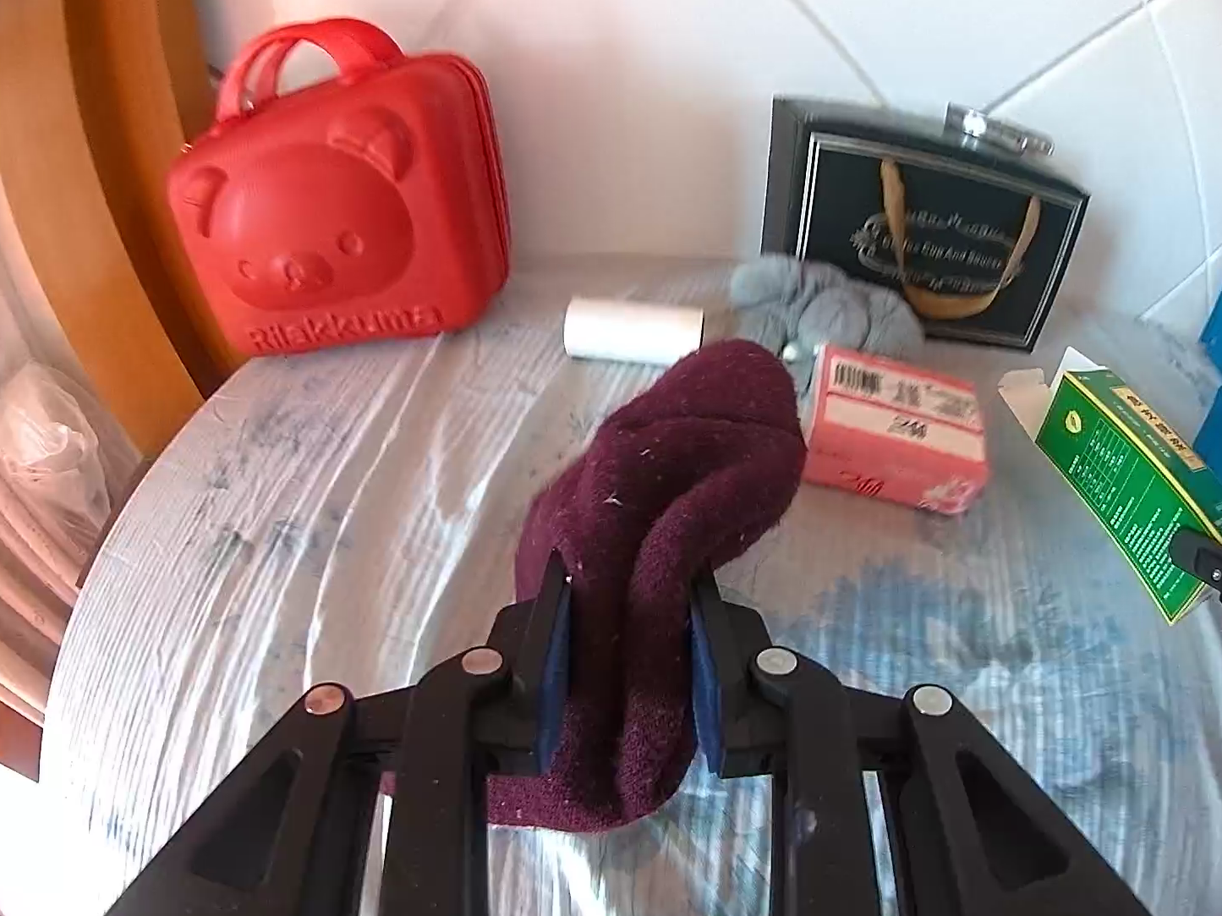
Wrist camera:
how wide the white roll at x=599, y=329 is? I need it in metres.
About 0.042 m
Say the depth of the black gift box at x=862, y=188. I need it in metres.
About 0.319 m
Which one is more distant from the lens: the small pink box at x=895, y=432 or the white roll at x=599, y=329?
The white roll
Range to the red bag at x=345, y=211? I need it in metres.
About 0.303 m
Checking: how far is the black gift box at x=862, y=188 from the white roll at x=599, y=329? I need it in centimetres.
About 22.1 cm
